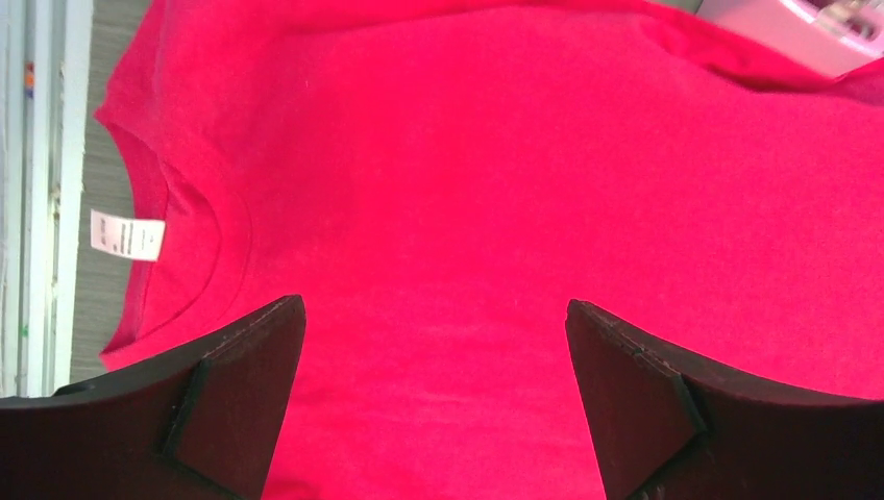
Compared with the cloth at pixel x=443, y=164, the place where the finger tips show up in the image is lower.
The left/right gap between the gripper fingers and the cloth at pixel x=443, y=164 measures 0.2 in to the right.
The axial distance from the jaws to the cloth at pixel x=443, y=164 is 6.2 in.
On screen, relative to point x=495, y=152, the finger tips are lower.
